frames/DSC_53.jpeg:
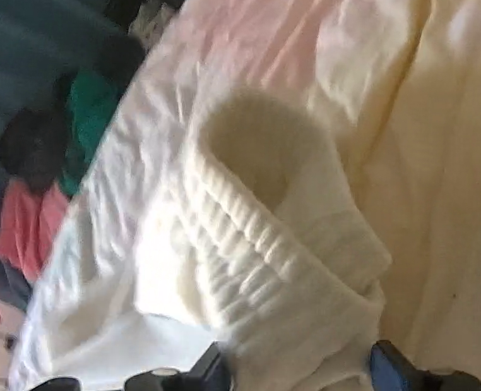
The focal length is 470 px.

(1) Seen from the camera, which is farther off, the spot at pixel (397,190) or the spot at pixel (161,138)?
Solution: the spot at pixel (161,138)
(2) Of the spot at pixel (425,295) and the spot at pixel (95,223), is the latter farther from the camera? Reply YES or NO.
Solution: YES
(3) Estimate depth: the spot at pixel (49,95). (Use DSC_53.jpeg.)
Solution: about 1.292 m
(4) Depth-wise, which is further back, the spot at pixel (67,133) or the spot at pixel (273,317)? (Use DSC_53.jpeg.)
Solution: the spot at pixel (67,133)
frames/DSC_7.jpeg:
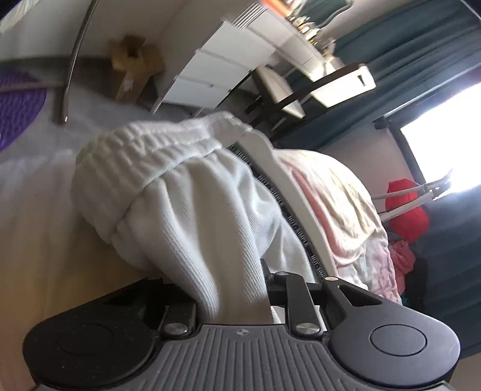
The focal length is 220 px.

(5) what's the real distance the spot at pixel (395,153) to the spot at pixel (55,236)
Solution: about 1.922 m
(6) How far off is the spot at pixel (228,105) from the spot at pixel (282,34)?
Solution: about 0.847 m
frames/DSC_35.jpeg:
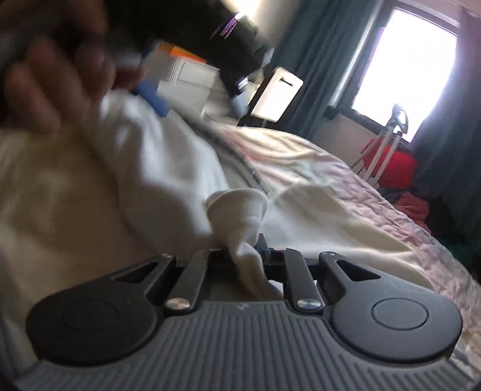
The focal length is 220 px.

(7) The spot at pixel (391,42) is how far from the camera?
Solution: about 1.327 m
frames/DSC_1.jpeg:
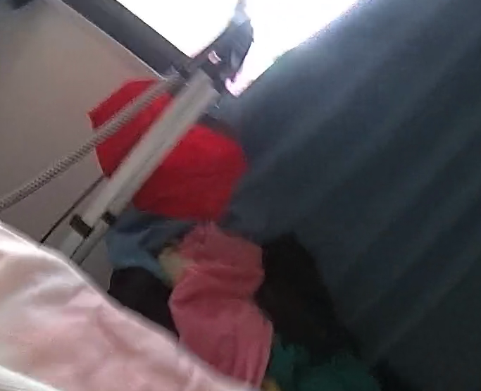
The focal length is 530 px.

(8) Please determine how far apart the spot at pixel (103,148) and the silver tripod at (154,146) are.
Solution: about 0.222 m
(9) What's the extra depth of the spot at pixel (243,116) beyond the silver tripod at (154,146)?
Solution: about 0.420 m
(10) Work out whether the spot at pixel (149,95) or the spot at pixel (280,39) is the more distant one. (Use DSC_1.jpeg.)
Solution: the spot at pixel (280,39)
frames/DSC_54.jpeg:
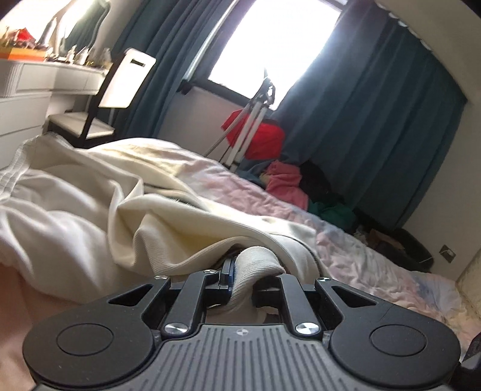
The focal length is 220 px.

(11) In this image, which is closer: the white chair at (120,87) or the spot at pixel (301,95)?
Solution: the white chair at (120,87)
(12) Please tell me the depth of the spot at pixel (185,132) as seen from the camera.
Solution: about 1.681 m
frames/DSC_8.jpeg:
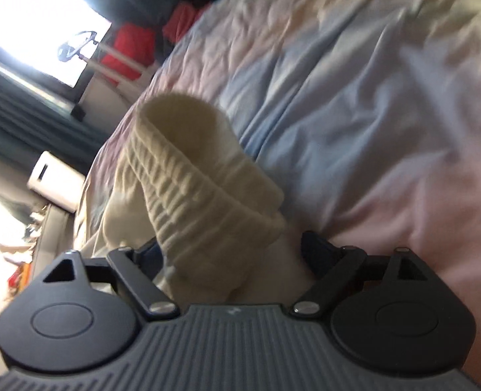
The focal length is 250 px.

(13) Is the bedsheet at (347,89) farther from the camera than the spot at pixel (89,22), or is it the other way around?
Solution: the spot at pixel (89,22)
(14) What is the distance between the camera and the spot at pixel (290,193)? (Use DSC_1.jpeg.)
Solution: about 1.569 m
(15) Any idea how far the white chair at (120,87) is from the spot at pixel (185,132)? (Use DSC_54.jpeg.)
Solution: about 0.722 m
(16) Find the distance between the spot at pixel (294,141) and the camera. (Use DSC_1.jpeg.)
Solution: about 1.520 m
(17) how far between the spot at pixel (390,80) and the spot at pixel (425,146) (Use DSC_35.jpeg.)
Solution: about 0.665 m
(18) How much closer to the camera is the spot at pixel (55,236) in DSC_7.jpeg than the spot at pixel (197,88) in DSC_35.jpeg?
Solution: 1.159 m
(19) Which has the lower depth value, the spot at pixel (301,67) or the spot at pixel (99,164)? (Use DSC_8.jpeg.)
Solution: the spot at pixel (301,67)
